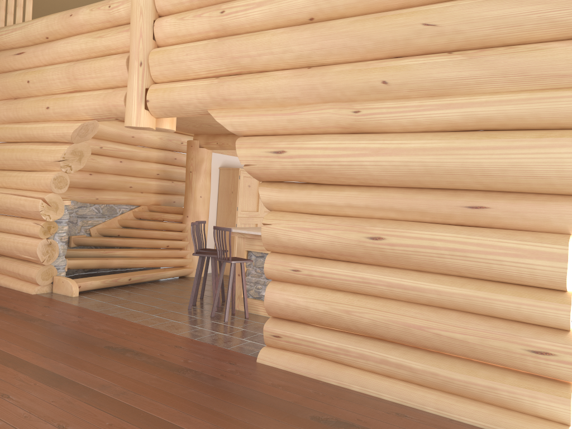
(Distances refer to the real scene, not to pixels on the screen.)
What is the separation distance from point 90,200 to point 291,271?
20.7 ft

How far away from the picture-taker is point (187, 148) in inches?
417

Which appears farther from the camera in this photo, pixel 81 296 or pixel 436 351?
pixel 81 296

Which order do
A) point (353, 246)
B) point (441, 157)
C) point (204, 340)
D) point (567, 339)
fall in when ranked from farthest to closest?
1. point (204, 340)
2. point (353, 246)
3. point (441, 157)
4. point (567, 339)

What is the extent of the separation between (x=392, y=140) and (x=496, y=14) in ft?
4.37

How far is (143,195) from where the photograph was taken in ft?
36.2

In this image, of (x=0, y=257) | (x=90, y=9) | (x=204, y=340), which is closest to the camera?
(x=204, y=340)

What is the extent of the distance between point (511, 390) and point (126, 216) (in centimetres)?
872

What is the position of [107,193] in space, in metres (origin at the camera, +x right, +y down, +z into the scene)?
(-3.71, -0.44, 10.30)

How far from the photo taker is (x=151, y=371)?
4.82 meters

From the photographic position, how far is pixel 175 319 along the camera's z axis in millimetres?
6876

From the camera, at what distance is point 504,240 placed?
4.08m

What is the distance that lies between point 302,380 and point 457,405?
1452 mm

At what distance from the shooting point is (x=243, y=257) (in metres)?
7.69

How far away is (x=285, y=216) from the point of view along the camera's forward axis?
5.31 meters

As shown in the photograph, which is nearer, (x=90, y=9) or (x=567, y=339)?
(x=567, y=339)

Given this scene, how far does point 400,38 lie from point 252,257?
13.6ft

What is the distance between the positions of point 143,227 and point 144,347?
17.8ft

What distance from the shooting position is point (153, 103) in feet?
21.1

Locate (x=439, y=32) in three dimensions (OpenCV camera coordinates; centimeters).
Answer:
(137, -162, 441)

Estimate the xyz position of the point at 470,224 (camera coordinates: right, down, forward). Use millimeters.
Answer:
(1624, 86, 4371)

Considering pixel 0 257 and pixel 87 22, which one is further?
pixel 0 257

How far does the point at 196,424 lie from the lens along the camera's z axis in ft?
12.4
